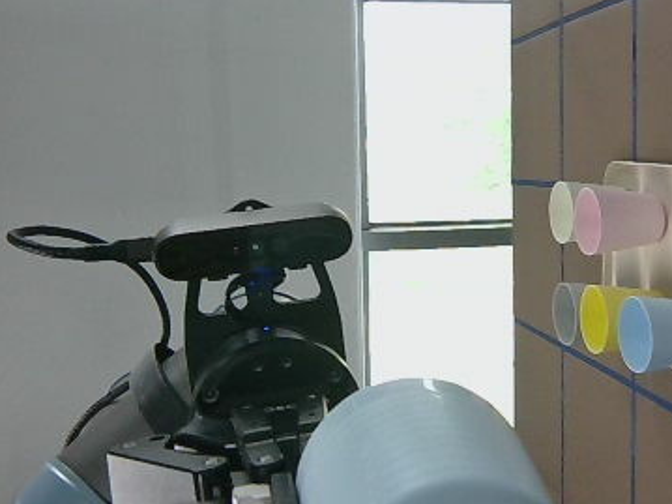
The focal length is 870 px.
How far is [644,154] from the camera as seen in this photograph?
984 millimetres

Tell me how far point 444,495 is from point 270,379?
0.17 m

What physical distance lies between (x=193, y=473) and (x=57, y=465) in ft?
0.73

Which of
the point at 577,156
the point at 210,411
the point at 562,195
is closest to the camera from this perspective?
the point at 210,411

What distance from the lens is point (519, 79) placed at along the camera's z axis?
142.4 cm

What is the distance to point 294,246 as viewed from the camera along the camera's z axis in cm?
38.0

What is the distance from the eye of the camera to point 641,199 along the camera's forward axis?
937 millimetres

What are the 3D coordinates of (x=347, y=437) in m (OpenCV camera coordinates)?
(0.003, 0.051, 0.245)

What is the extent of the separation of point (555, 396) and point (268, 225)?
1.05 metres

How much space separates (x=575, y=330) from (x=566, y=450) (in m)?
0.33

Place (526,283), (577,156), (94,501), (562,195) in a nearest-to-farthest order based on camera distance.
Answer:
1. (94,501)
2. (562,195)
3. (577,156)
4. (526,283)

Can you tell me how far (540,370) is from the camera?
4.581 ft

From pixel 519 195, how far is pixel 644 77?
1.608 feet

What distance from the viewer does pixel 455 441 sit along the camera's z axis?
22.2 centimetres

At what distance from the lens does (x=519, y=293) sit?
1.48 m

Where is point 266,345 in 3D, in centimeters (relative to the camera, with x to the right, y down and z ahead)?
(-2.8, 3.8, 36.4)

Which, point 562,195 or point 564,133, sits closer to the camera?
point 562,195

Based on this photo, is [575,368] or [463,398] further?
[575,368]

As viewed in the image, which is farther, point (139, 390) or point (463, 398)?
point (139, 390)

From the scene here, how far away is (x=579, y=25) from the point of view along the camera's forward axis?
1.16 m

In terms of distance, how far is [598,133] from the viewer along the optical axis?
3.649ft

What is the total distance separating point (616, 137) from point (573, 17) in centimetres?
21.7

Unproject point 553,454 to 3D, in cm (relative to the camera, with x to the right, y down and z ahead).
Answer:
(34.1, 31.8, 135.5)
